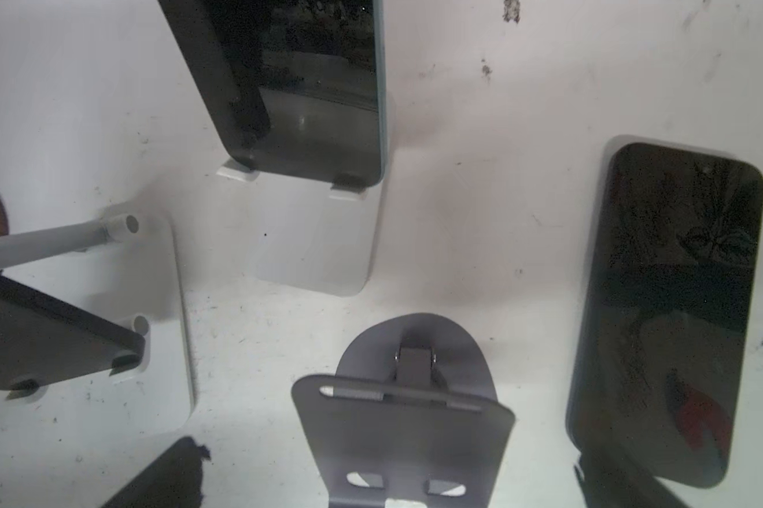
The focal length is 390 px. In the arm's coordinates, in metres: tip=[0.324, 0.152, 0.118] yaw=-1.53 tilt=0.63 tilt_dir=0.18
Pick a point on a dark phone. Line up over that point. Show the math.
Dark phone: pixel (673, 264)
Spot straight below the gripper: (396, 436)
Offset right in the picture ≈ 0.129 m
Offset up in the picture ≈ 0.050 m
Picture right, in the arm's axes = (cos(yaw), sin(yaw)) = (cos(-1.53), sin(-1.53)) = (0.041, -0.999)
Picture up, in the arm's axes = (-sin(yaw), cos(yaw)) = (0.999, 0.041)
Move = offset right × picture right + offset up × picture up = 0.129 × (0.041, -0.999) + 0.050 × (0.999, 0.041) = (0.055, -0.127) m
Target = tip + move = (0.324, 0.152) + (0.055, -0.127) = (0.379, 0.025) m
Distance to move = √(0.055² + (-0.127)²) = 0.138 m
Already lined up (within 0.02 m)? 0.138 ≥ 0.02, so no
